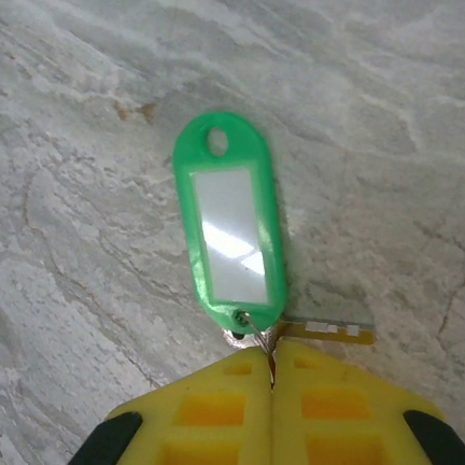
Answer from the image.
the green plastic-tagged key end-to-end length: 49 mm.
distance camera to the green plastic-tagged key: 88 mm.
